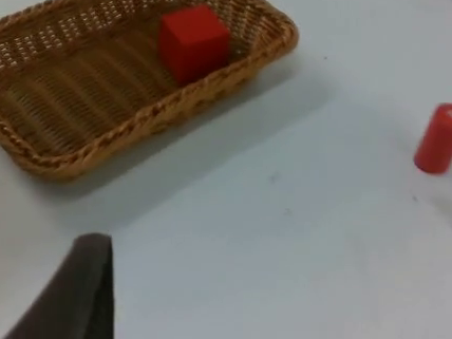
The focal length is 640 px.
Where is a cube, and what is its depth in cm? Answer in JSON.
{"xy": [194, 38], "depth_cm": 57.9}
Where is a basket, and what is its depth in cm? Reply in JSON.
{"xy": [62, 79], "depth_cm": 61.8}
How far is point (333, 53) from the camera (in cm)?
67.1
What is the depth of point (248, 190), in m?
0.538
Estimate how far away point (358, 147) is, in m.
0.574
